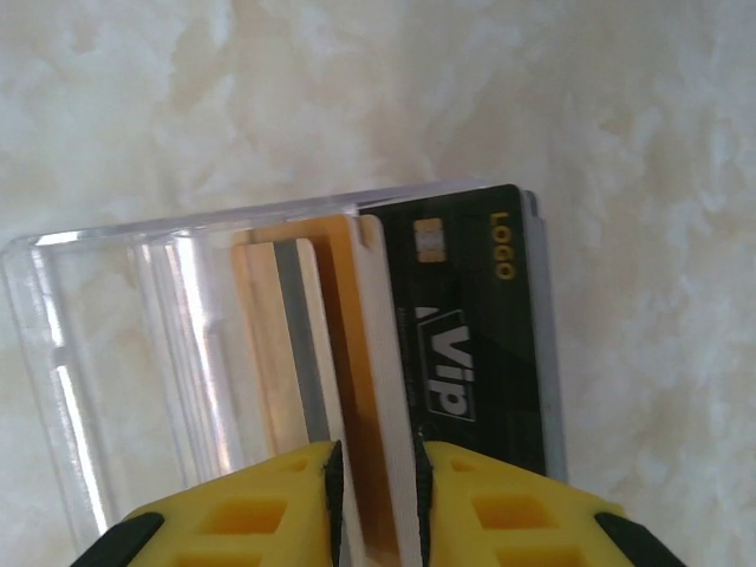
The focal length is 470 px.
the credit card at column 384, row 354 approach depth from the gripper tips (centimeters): 2
